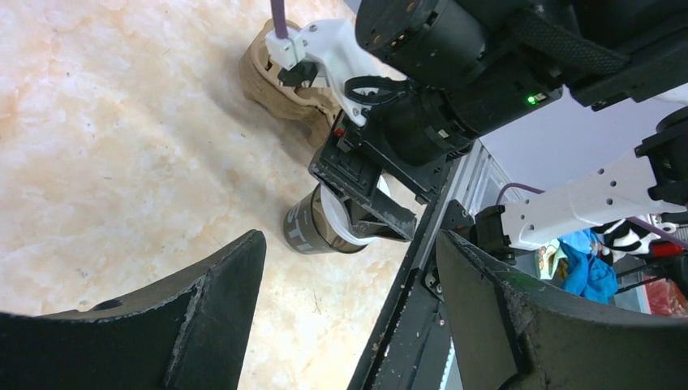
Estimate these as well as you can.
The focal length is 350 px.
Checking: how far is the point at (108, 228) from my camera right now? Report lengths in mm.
329 millimetres.
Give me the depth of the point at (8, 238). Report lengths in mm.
285 millimetres.
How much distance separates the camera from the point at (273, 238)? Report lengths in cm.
43.2 centimetres.
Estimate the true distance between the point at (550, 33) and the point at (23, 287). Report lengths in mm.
404 millimetres.
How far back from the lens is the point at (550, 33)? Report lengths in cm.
15.1 centimetres.
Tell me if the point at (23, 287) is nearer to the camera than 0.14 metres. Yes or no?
No.
